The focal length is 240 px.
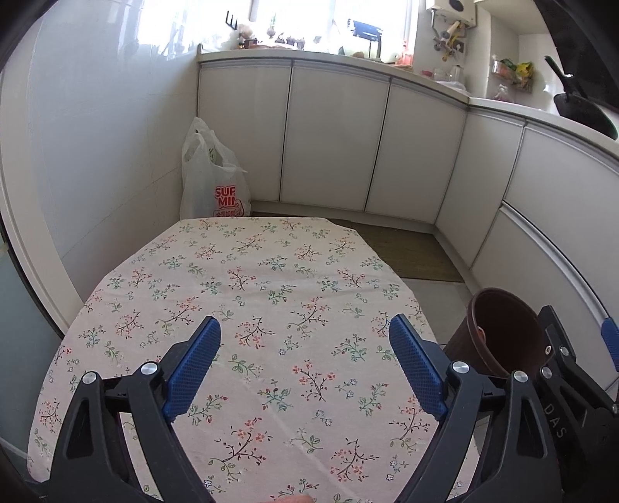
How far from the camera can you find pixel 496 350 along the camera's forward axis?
42.6 centimetres

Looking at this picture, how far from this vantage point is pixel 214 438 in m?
0.187

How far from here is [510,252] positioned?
1.895 ft

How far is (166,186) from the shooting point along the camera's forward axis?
73.1 centimetres

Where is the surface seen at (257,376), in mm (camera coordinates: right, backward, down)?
(-59, -261, 147)

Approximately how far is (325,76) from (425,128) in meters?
0.479

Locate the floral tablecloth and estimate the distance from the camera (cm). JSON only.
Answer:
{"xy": [252, 294], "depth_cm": 37.3}

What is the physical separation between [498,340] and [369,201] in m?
0.812

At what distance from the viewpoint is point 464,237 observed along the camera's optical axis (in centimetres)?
85.6

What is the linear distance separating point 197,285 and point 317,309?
20.4 centimetres

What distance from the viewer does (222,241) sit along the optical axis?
483 millimetres

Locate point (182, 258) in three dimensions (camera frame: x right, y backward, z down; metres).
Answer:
(-0.238, -0.423, 0.004)

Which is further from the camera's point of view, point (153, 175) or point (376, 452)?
point (153, 175)

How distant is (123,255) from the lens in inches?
21.46

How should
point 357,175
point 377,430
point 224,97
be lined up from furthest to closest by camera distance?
point 357,175 → point 224,97 → point 377,430

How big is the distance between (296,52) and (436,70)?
0.979m

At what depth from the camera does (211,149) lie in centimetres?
78.2

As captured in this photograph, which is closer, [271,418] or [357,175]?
[271,418]
